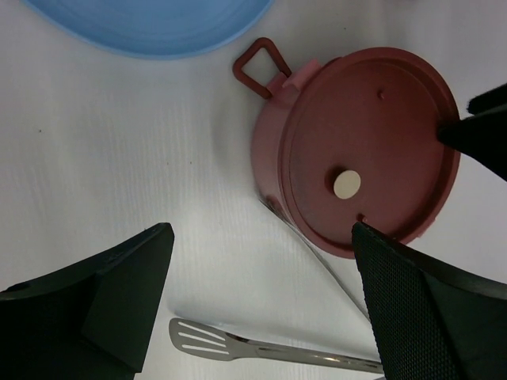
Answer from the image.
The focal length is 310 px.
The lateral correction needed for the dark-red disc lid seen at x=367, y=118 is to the right.
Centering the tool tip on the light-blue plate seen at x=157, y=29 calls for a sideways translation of 0.071 m to the left.
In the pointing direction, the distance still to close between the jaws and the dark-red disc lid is 0.091 m.
